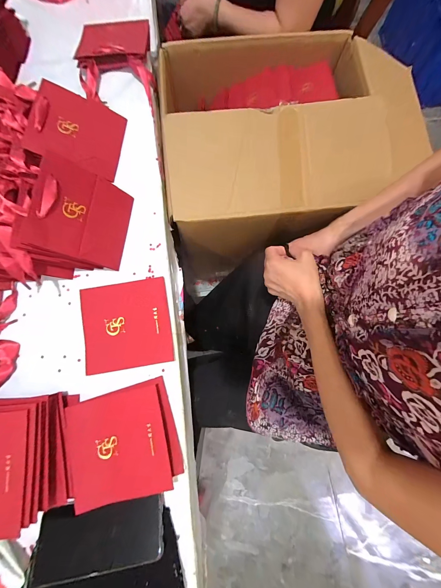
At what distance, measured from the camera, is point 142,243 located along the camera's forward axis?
0.431m

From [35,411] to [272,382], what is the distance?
1.221 ft

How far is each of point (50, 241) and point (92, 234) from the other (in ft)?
0.201

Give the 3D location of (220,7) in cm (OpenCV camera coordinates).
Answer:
(0.0, -74.7, 63.1)

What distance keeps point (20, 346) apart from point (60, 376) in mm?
85

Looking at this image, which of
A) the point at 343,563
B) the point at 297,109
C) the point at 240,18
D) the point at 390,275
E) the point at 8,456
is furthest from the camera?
the point at 343,563

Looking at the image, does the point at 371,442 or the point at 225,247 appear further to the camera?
the point at 225,247

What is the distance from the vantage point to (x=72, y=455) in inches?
13.46

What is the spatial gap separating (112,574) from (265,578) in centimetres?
113.0

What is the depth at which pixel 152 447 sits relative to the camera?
0.341 meters

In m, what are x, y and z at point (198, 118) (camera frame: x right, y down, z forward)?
(-0.040, -0.314, 0.431)

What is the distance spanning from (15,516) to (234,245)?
1.767ft

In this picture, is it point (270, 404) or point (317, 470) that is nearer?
point (270, 404)

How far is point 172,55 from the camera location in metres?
0.522

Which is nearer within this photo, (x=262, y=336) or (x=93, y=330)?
(x=93, y=330)

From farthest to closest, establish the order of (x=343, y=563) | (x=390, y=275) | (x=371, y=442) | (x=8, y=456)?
1. (x=343, y=563)
2. (x=8, y=456)
3. (x=371, y=442)
4. (x=390, y=275)

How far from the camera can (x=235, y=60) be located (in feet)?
1.760

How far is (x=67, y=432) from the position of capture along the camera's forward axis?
348 millimetres

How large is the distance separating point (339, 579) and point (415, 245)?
1.502m

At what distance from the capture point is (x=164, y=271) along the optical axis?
422mm

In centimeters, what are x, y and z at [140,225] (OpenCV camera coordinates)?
(-14.6, -12.5, 44.0)

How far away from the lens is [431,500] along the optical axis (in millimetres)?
210

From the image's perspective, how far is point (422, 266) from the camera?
0.202 metres
